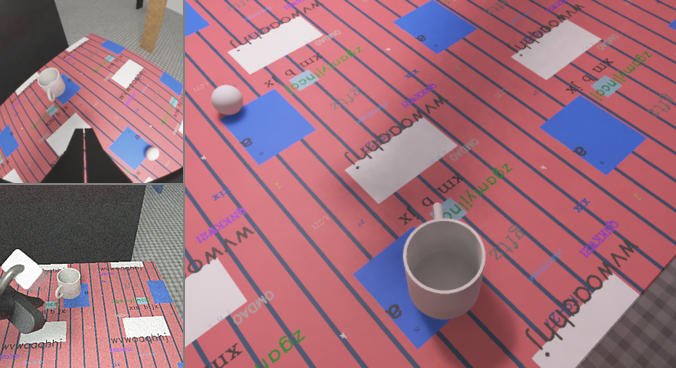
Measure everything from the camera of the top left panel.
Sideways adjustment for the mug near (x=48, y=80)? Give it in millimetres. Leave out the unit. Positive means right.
-139
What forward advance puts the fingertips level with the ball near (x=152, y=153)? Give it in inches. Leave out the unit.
3.9
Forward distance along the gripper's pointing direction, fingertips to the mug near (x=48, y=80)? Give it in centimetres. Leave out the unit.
36.2
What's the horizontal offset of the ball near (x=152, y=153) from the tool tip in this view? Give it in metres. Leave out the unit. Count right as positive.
0.192
